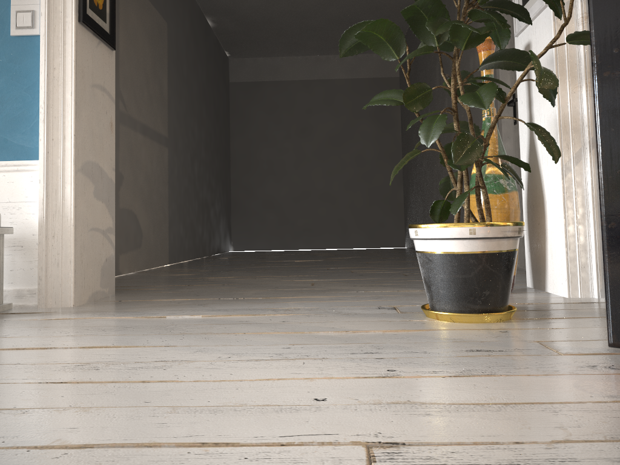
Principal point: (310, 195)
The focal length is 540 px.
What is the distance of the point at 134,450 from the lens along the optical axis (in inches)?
27.7

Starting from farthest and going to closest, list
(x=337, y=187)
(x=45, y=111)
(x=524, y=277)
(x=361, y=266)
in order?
(x=337, y=187) > (x=361, y=266) > (x=524, y=277) > (x=45, y=111)

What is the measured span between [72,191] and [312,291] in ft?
3.69

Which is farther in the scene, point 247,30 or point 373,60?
point 373,60

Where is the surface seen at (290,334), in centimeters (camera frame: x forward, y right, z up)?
(148, -5, -38)

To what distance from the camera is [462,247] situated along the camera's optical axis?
157 cm

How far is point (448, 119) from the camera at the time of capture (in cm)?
504

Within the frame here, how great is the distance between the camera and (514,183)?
227 cm

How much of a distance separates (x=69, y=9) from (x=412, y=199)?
5.65 m

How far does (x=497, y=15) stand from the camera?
181 cm

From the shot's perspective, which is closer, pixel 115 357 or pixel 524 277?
pixel 115 357

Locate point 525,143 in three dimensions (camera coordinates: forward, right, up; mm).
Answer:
(2475, 994, 241)

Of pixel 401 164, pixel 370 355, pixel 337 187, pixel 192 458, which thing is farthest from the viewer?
pixel 337 187

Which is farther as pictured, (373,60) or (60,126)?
(373,60)

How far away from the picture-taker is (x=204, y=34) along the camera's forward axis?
665cm

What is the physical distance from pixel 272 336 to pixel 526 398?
0.73 meters

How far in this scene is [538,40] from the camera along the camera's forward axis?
229 centimetres

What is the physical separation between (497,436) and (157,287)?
93.3 inches

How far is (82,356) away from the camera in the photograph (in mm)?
1265

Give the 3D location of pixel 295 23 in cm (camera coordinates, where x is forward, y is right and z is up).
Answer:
(703, -19, 226)

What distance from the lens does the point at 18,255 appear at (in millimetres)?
2185

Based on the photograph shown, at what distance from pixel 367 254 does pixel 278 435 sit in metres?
5.45

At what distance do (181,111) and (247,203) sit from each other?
2.92 meters
